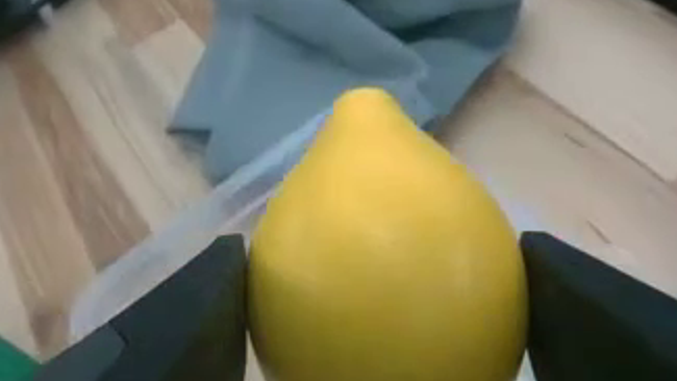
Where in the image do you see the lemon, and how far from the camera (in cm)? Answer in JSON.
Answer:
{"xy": [384, 294], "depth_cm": 9.0}

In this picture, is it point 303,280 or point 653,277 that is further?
point 653,277

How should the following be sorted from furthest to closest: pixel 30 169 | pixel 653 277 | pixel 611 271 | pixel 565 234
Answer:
pixel 30 169 → pixel 565 234 → pixel 653 277 → pixel 611 271

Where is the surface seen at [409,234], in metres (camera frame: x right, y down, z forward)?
(0.009, 0.006, 0.092)

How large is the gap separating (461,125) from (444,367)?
30.6cm

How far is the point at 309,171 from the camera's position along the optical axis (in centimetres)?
10.4

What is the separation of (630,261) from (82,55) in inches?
15.87

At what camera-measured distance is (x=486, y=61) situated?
38.5 cm

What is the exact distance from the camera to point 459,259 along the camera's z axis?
0.092 m

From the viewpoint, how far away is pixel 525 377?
29.2 centimetres

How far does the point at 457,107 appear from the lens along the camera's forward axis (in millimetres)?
393

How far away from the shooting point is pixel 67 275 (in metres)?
0.384

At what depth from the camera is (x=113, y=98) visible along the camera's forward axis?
18.32 inches

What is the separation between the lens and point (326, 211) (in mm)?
96

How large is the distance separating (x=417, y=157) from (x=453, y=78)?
0.283 metres

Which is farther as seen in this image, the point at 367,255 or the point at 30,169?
the point at 30,169

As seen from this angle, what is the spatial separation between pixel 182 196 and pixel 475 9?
0.203 m

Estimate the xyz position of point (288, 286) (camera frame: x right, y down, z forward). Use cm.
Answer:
(-0.7, 1.3, 9.5)
